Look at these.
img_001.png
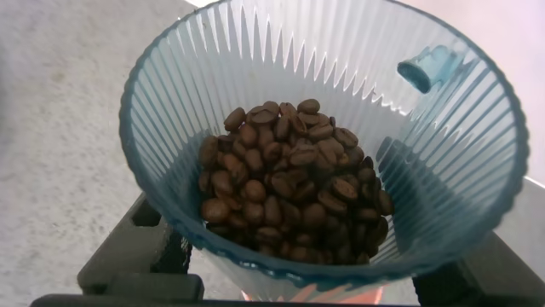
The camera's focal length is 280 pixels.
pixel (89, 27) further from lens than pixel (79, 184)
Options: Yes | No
Yes
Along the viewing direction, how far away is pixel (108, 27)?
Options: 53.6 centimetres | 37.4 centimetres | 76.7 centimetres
37.4 centimetres
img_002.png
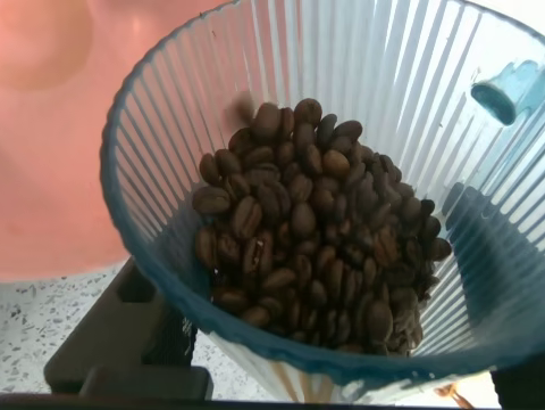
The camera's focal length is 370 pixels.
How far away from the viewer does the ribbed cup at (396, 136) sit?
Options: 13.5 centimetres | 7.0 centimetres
13.5 centimetres
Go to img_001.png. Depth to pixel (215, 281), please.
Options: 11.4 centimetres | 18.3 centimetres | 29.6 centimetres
29.6 centimetres
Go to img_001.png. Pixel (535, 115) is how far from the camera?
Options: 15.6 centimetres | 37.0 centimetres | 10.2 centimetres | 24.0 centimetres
37.0 centimetres
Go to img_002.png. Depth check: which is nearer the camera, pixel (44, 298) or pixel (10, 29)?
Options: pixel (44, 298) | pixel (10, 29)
pixel (10, 29)
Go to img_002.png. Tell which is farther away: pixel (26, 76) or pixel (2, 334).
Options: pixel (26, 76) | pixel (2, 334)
pixel (2, 334)
